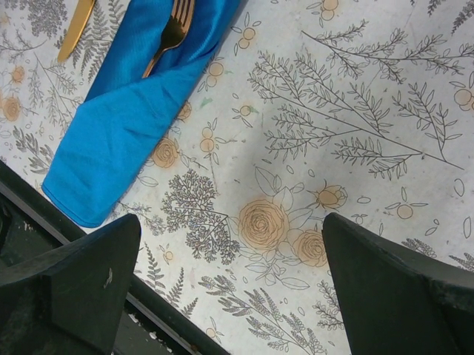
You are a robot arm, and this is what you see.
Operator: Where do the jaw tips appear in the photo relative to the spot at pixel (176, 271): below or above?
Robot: above
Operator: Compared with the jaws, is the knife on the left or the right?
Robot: left
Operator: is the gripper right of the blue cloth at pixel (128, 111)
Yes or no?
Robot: yes
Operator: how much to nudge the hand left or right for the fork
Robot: left: 41 mm
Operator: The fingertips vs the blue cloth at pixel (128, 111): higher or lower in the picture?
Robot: lower
